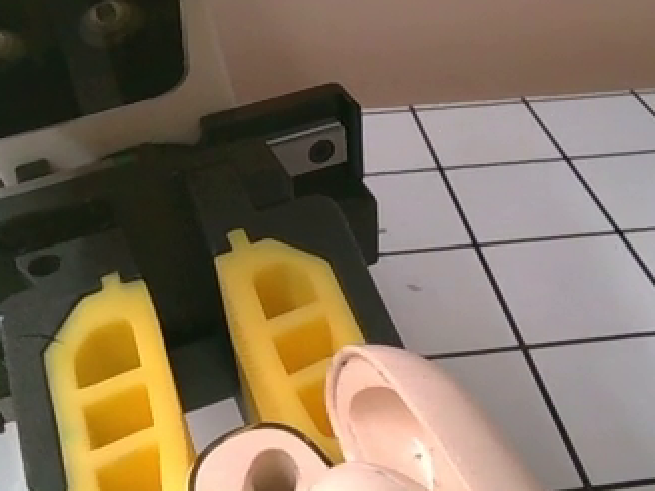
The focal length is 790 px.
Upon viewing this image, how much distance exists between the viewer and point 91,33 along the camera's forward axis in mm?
121

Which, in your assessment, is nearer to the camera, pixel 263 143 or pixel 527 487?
pixel 527 487

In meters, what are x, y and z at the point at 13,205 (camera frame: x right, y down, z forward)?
(-0.061, -0.008, 0.154)

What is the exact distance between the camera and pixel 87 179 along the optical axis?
0.16m

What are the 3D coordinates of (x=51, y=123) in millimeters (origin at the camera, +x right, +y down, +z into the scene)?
(-46, -20, 133)

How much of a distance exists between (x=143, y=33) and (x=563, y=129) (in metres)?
0.58

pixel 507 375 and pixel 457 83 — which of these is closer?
pixel 507 375

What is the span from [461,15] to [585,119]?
15.3 cm

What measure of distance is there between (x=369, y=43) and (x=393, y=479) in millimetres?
672

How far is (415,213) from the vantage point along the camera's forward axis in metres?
0.56

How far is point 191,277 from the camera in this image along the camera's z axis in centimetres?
17.0

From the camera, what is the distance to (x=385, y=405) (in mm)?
111

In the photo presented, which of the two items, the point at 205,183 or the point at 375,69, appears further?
the point at 375,69

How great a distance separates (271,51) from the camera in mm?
726

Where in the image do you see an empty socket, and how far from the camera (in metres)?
[271, 479], 0.114 metres

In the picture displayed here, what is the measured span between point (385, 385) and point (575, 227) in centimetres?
46.7

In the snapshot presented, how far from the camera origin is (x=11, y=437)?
398 mm

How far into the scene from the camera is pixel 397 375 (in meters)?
0.10
